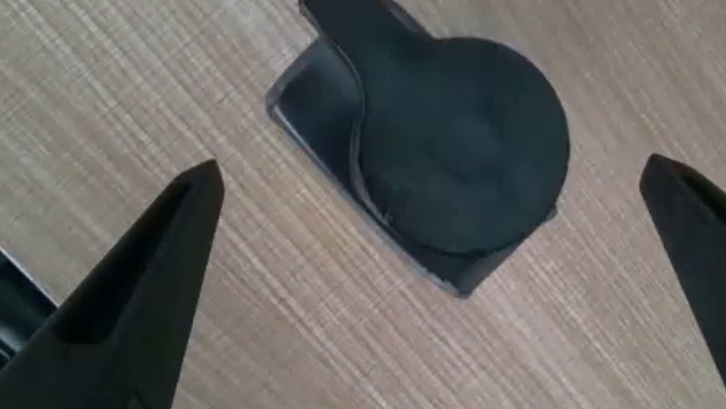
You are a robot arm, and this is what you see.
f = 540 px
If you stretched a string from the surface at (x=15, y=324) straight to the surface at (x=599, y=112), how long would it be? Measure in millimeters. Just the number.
815
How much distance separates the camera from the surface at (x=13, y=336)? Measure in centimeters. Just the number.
74.9
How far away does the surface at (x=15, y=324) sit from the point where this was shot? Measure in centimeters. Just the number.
75.3
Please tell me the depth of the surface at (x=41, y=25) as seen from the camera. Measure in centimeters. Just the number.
18.7
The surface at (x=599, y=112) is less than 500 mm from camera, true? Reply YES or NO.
YES
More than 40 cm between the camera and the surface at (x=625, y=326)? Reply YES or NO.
NO
